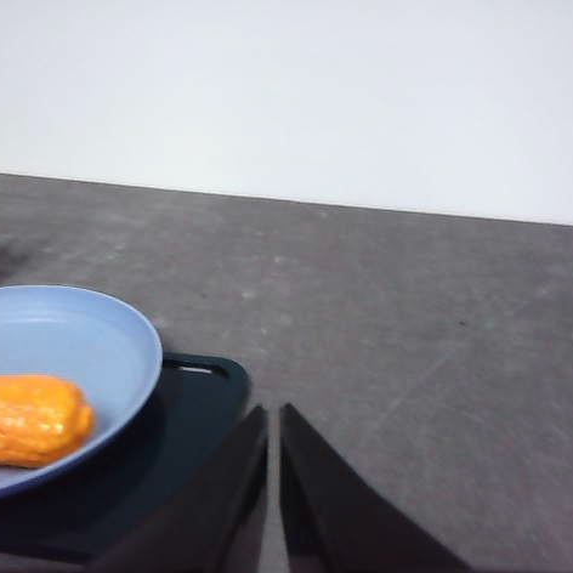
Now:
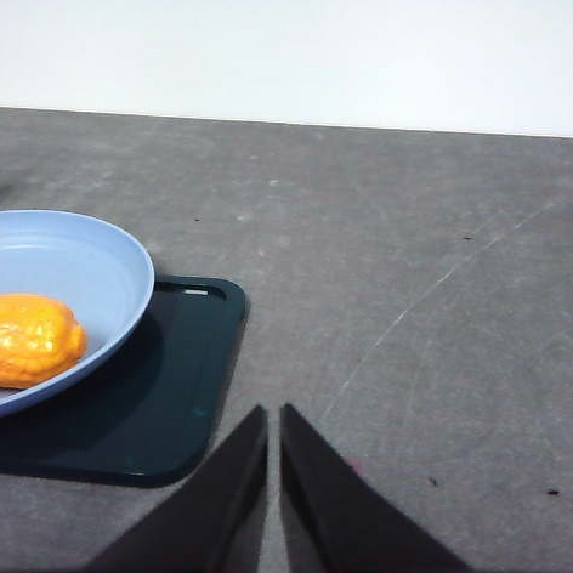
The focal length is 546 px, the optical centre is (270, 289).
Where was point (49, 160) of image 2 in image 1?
[65, 231]
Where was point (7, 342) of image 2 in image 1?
[20, 423]
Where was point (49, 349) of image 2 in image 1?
[58, 430]
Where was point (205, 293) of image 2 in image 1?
[209, 371]
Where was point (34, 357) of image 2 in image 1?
[44, 438]
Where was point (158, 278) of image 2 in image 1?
[165, 356]
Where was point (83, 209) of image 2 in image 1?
[95, 281]
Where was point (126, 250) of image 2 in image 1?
[136, 328]
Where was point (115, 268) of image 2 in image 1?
[124, 345]
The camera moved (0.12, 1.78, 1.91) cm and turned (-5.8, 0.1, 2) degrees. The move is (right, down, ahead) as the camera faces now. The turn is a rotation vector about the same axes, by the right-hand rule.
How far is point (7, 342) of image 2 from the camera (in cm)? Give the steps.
Match in image 1: (20, 423)
Lens distortion: small
With the camera's turn undone = (20, 423) rotated by (5.8, -0.1, -2) degrees = (28, 374)
Parallax in y = 374 − 342 = 32 px
Pixels from centre = 374 − 289 = 85 px
Depth = (focal length × move down − pixels from centre × move ahead) ÷ parallax = (546 × 1.78 − 85 × 1.91) ÷ 32 = (971.88 − 162.35) ÷ 32 = 809.53 ÷ 32 = 25.3 cm
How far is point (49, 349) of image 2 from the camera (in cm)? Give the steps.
Match in image 1: (58, 430)
Lens distortion: small
With the camera's turn undone = (58, 430) rotated by (5.8, -0.1, -2) degrees = (65, 380)
Parallax in y = 380 − 349 = 31 px
Pixels from centre = 380 − 289 = 91 px
Depth = (focal length × move down − pixels from centre × move ahead) ÷ parallax = (546 × 1.78 − 91 × 1.91) ÷ 31 = (971.88 − 173.81) ÷ 31 = 798.07 ÷ 31 = 25.7 cm
